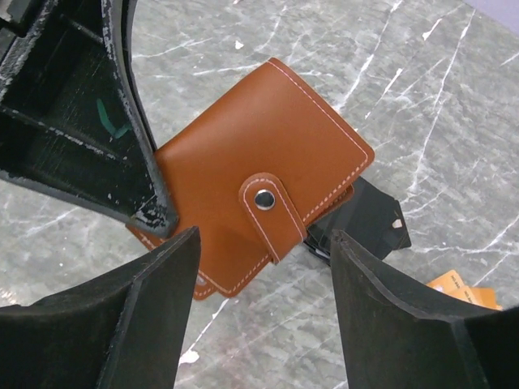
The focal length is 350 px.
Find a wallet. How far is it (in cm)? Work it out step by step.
Location: (250, 162)
Endpoints: (195, 119), (299, 242)
Span in pixels = √((299 − 195)² + (242 − 119)²) = 161 px
Actual span ≈ 7.7 cm
Depth = focal length × actual span ÷ span in pixels = 350 × 7.7 ÷ 161 = 16.7 cm
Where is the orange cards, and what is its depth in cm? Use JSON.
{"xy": [461, 287], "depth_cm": 35.9}
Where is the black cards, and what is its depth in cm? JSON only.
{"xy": [371, 221], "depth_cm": 36.8}
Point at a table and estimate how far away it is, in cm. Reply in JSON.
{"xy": [454, 106], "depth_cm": 44.2}
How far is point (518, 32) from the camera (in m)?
0.49
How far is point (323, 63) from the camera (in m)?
0.44
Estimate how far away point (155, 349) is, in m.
0.10
